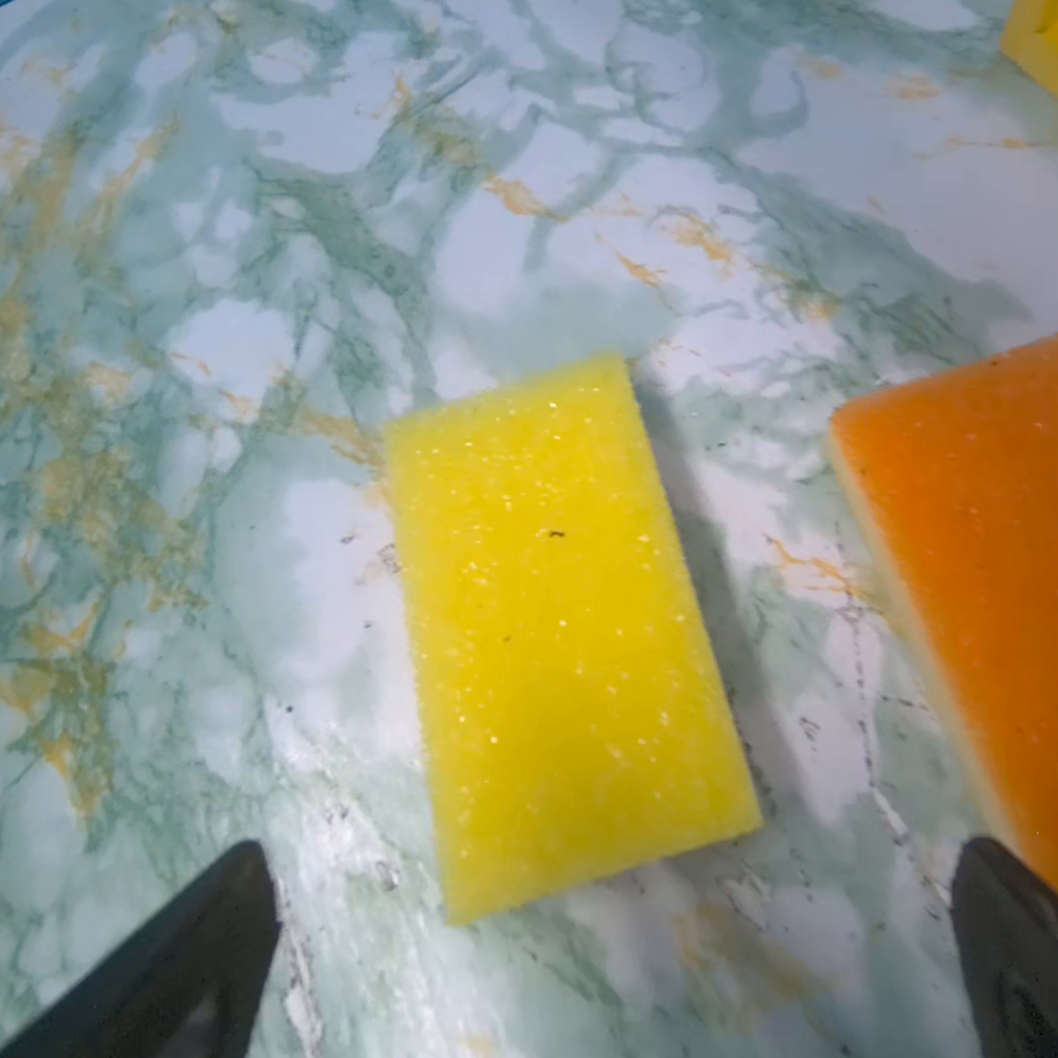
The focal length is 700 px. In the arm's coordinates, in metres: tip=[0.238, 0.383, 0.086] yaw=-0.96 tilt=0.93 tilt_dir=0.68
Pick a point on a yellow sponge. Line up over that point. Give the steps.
Yellow sponge: at (580, 736)
Going straight down, the gripper lands at: (616, 875)
Offset right in the image ≈ -0.007 m
Offset up in the image ≈ 0.026 m
Image right, in the arm's axes = (cos(yaw), sin(yaw)) = (cos(-0.96), sin(-0.96)) = (0.574, -0.819)
Image up, in the arm's axes = (-sin(yaw), cos(yaw)) = (0.819, 0.574)
Move = offset right · image right + offset up · image up = -0.007 · (0.574, -0.819) + 0.026 · (0.819, 0.574) = (0.017, 0.021) m
Target = tip + move = (0.238, 0.383) + (0.017, 0.021) = (0.255, 0.404) m
Length of the move = √(0.017² + 0.021²) = 0.027 m
Lined up before moving (within 0.02 m)? 0.027 ≥ 0.02, so no
